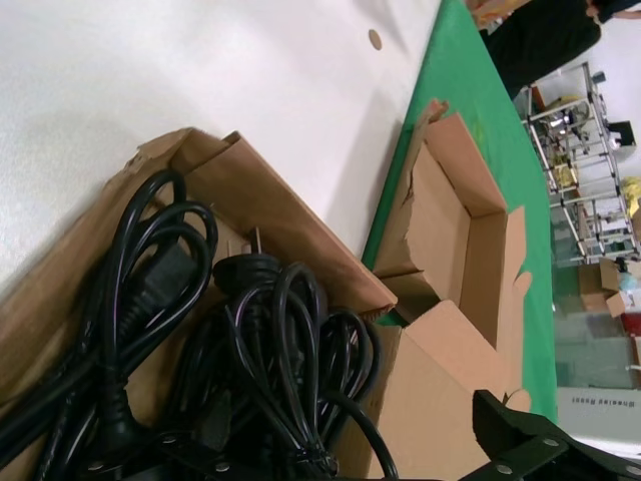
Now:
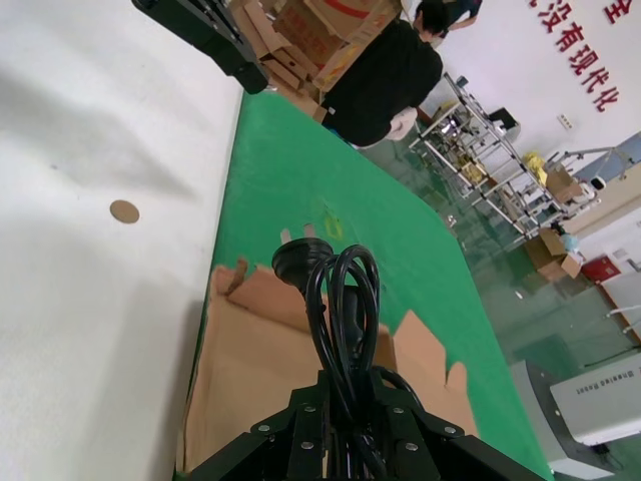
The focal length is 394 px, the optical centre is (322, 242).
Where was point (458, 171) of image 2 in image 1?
[549, 169]
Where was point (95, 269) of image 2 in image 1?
[359, 65]
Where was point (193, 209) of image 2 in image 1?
[406, 62]
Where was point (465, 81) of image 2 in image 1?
[602, 78]
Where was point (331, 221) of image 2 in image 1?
[477, 126]
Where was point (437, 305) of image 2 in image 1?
hidden
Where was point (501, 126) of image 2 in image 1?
[616, 140]
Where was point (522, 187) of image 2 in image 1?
[604, 212]
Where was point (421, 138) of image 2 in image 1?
[528, 121]
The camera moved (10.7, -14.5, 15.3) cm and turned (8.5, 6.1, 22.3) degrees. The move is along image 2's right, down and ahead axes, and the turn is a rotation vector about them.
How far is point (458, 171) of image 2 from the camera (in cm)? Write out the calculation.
Match in image 1: (549, 169)
Lens distortion: small
With the camera's turn undone = (549, 169) rotated by (-8.5, -6.1, -22.3) degrees = (462, 163)
Shift in y = 163 - 171 = -8 px, too small to triangulate
Depth by eye ~ 457.3 cm
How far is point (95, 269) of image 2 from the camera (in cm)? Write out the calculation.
Match in image 1: (359, 65)
Lens distortion: small
With the camera's turn undone = (359, 65) rotated by (-8.5, -6.1, -22.3) degrees = (262, 137)
Shift in x = 262 - 95 = 167 px
Pixels from centre = 262 - 322 = -60 px
Depth = (focal length * move right - pixels from centre * move ahead) / shift = (394 * 10.7 - (-60) * 15.3) / 167 = (4215.8 - (-918)) / 167 = 5133.8 / 167 = 30.7 cm
